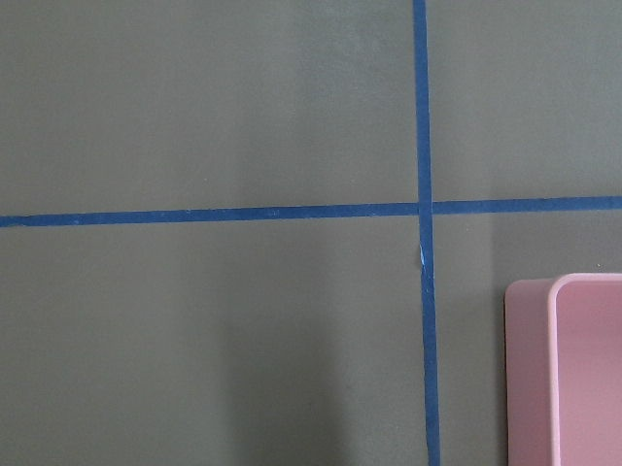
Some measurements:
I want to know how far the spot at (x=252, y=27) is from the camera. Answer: 37.4cm
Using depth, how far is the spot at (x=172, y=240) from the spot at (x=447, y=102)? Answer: 24.9cm
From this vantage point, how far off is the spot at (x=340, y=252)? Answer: 35.9cm
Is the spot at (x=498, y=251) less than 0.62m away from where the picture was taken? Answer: yes
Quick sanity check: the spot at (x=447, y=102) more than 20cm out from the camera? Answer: yes
